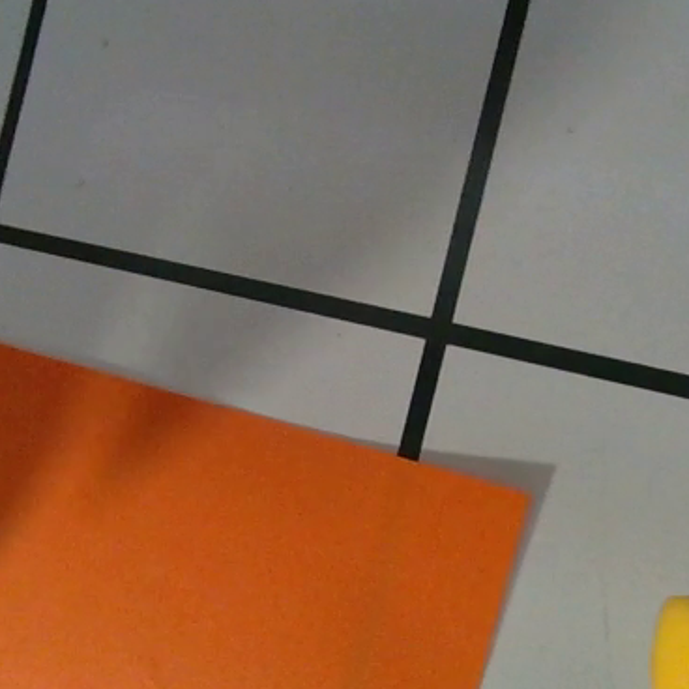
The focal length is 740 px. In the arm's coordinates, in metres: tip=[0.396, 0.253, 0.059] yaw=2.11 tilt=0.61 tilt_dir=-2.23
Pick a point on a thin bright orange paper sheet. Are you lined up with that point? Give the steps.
Thin bright orange paper sheet: pixel (223, 607)
Going straight down, the gripper lands at: (363, 581)
Error right in the image ≈ -0.028 m
Error up in the image ≈ -0.006 m
Image right, in the arm's axes = (cos(yaw), sin(yaw)) = (cos(2.11), sin(2.11)) = (-0.513, 0.858)
Image up, in the arm's axes = (-sin(yaw), cos(yaw)) = (-0.858, -0.513)
Move = error right × image right + error up × image up = -0.028 × (-0.513, 0.858) + (-0.006) × (-0.858, -0.513) = (0.020, -0.021) m
Goal = tip + move = (0.396, 0.253) + (0.020, -0.021) = (0.416, 0.232) m
Length of the move = √(0.020² + (-0.021)²) = 0.029 m
Lined up (within 0.02 m)? 0.029 ≥ 0.02, so no
